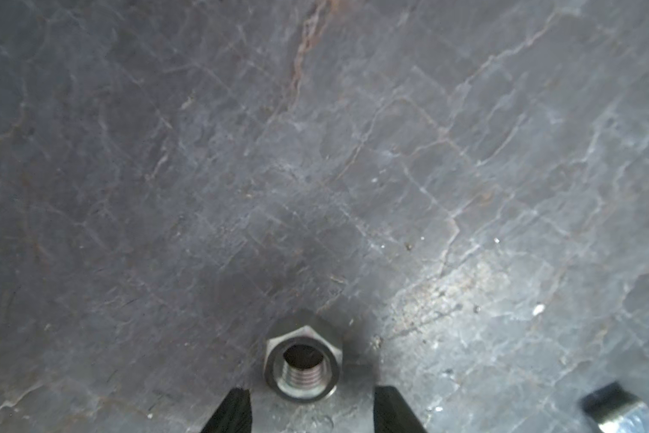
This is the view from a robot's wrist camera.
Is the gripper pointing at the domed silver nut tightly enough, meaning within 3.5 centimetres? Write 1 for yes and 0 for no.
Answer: 1
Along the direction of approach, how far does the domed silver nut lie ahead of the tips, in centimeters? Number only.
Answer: 0.9
